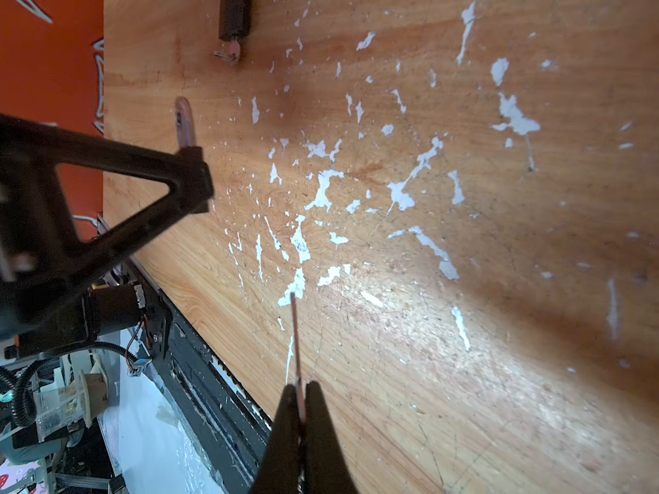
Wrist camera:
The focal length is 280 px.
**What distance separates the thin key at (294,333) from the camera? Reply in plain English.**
The thin key at (294,333) sits about 20.6 centimeters away.

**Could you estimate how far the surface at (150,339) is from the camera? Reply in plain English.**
Somewhere near 38.9 centimeters.

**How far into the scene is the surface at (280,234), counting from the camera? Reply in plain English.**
I'd estimate 21.2 centimeters.

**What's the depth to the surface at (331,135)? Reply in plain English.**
Approximately 17.6 centimeters.

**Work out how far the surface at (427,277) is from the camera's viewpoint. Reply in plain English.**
Close to 14.8 centimeters.

